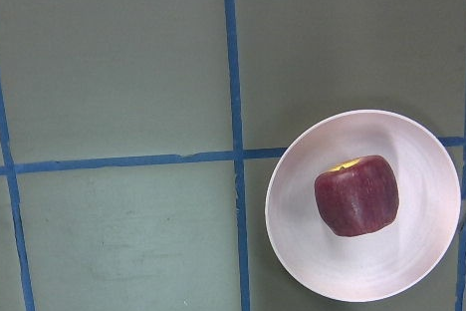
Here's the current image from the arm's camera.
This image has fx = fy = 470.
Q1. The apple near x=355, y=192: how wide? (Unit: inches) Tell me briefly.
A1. Approximately 2.8 in.

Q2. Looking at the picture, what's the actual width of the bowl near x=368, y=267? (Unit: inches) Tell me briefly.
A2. Around 7.7 in, I'd say.

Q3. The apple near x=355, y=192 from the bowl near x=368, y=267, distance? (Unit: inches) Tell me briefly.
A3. Best guess: 5.0 in.

